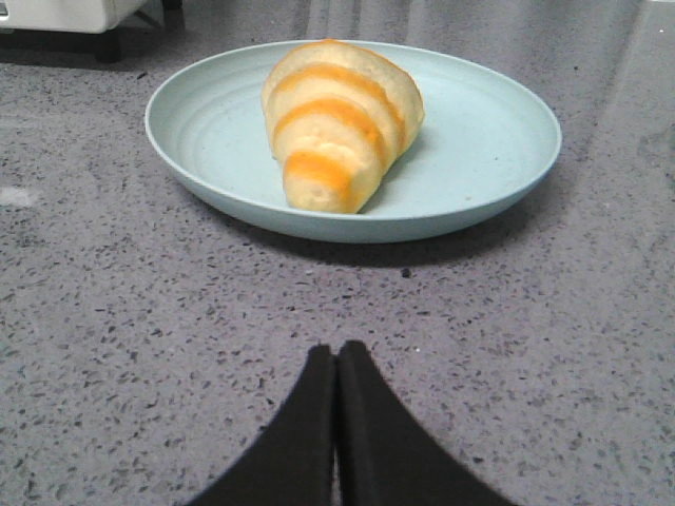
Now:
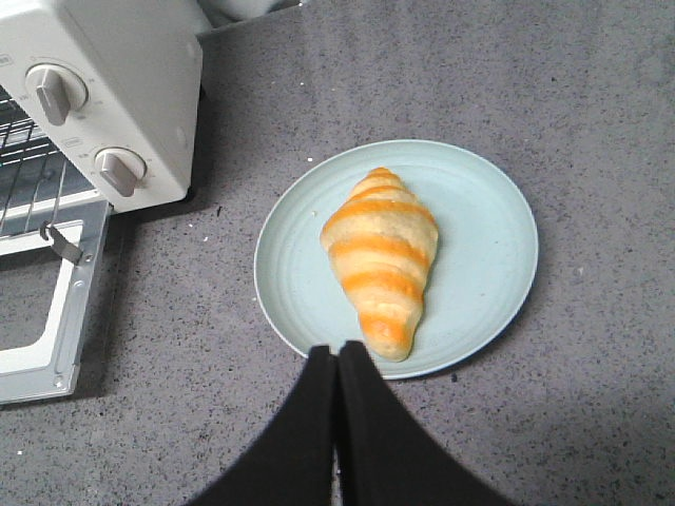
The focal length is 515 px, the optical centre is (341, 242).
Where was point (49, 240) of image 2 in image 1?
out of view
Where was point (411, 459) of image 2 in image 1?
on the gripper
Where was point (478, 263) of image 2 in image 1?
[467, 170]
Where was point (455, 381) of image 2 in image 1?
[406, 276]
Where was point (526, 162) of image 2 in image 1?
hidden
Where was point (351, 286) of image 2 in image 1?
[288, 121]
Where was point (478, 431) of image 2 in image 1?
[430, 341]
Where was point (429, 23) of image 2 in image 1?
[446, 17]
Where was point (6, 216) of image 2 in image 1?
out of view
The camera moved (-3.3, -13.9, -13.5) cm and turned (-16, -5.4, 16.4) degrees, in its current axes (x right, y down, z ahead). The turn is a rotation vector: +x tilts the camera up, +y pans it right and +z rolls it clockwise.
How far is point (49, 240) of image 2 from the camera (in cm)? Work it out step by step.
Match in image 1: out of view, so can't triangulate
Depth ≈ 39.3 cm
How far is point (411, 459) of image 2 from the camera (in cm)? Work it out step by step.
Match in image 1: it moves with the camera, so can't triangulate
Depth ≈ 7.0 cm
